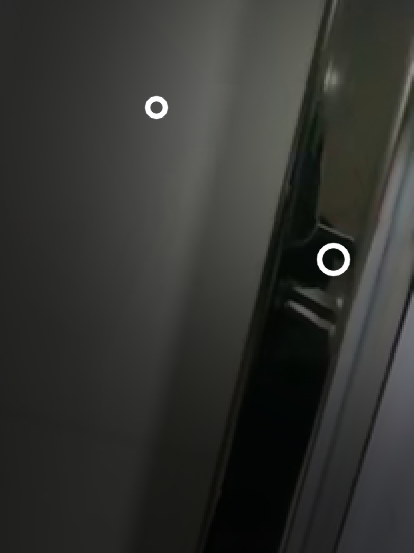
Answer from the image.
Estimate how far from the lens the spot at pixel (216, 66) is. ~0.126 m
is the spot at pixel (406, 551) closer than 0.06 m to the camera no
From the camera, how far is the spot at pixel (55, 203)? ~0.131 m
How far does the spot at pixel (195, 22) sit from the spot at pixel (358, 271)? ~0.044 m
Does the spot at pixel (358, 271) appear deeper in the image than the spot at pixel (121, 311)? no
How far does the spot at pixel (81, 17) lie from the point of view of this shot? ~0.125 m
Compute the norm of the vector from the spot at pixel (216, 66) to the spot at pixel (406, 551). ~0.085 m
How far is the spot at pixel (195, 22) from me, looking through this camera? ~0.125 m
